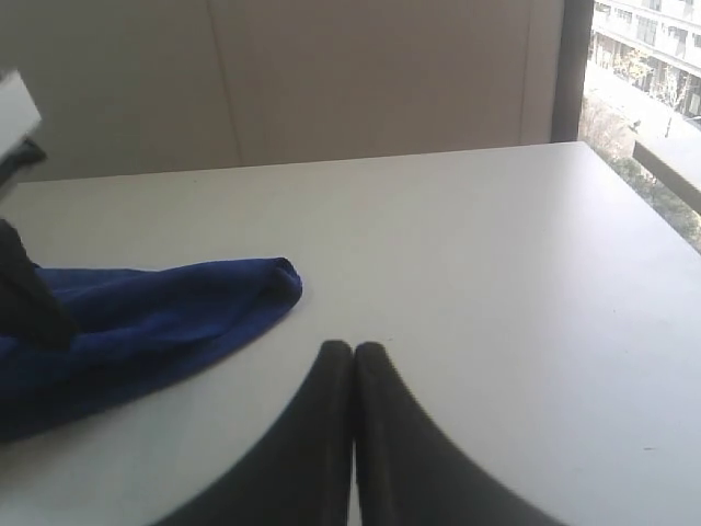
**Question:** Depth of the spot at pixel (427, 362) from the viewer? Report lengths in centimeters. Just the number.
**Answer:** 37.3

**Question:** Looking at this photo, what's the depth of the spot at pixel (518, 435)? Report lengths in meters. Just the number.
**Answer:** 0.314

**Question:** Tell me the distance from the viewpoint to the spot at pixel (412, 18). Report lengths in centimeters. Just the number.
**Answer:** 88.8

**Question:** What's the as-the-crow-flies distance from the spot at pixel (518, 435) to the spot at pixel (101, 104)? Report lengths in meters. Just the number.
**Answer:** 0.819

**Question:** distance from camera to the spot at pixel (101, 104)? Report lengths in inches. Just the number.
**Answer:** 34.5

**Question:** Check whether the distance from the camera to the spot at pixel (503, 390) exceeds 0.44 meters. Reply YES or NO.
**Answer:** NO

